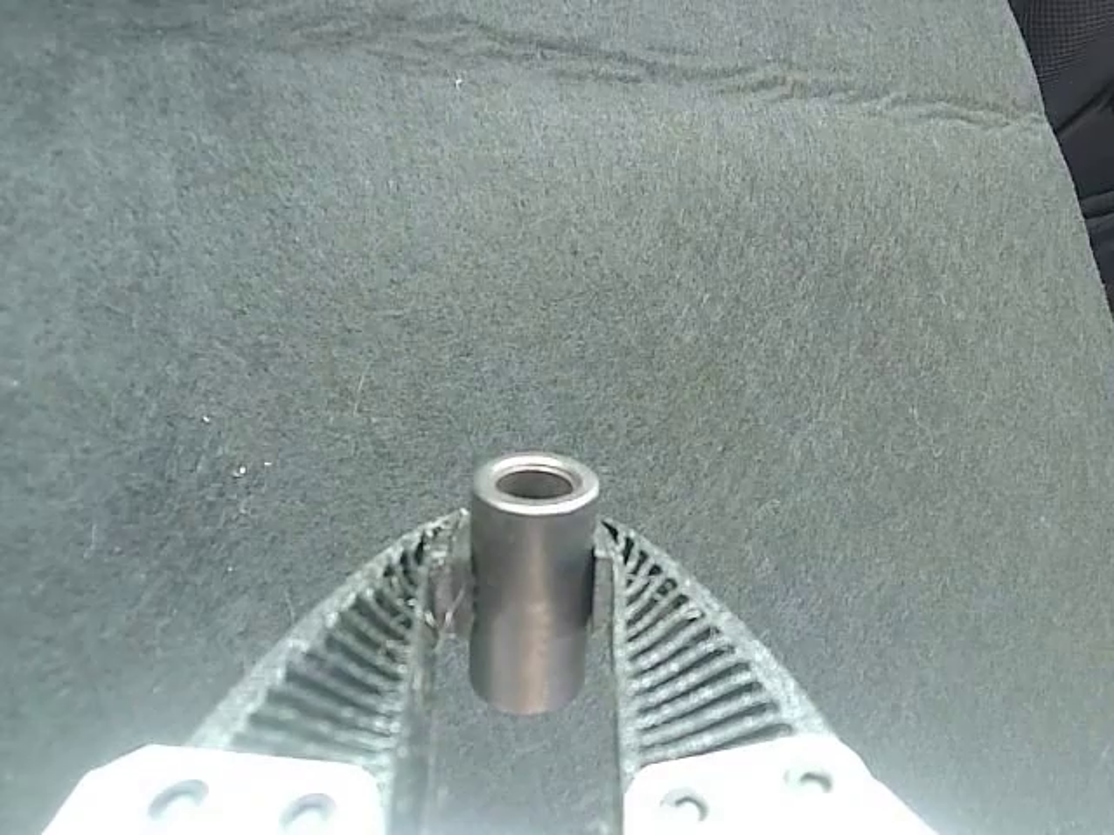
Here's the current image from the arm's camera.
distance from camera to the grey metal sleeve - 11.7 centimetres
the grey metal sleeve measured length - 4.2 centimetres
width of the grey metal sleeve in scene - 1.9 centimetres
